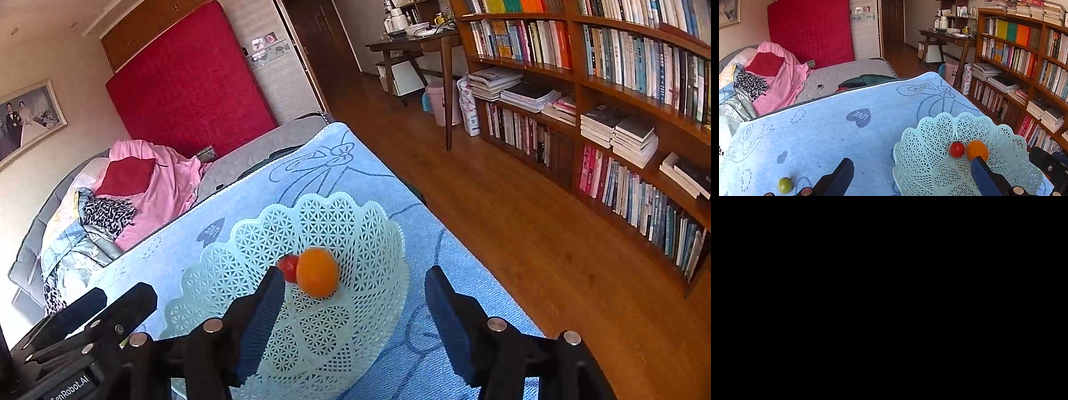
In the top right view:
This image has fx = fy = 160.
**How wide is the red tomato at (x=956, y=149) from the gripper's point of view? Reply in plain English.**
For the red tomato at (x=956, y=149), the width is 1.1 inches.

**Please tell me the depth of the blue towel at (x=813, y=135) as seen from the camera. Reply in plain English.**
The blue towel at (x=813, y=135) is at a depth of 11.9 inches.

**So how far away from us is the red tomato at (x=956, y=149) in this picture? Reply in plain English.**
The distance from the camera to the red tomato at (x=956, y=149) comes out to 9.8 inches.

